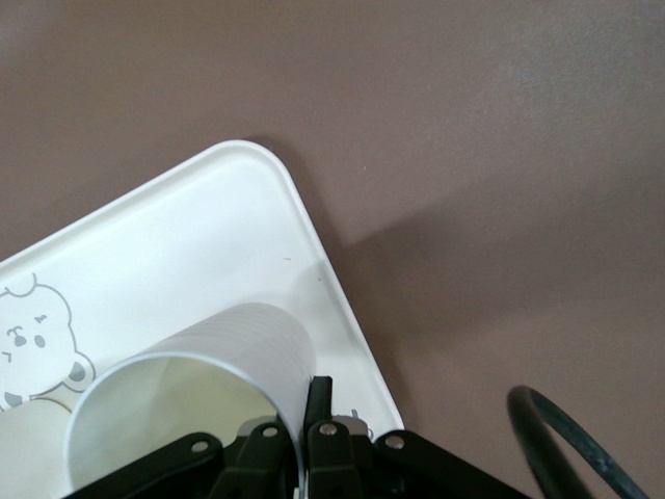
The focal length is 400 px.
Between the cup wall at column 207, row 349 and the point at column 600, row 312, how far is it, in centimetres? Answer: Roughly 20.6 centimetres
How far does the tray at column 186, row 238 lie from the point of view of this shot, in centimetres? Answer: Roughly 25.0 centimetres
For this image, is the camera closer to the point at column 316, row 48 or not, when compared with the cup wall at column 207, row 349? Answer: No
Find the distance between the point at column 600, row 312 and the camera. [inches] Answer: Roughly 8.5 inches
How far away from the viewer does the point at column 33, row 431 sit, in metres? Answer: Roughly 0.293 metres
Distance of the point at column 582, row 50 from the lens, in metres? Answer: Roughly 0.198 metres
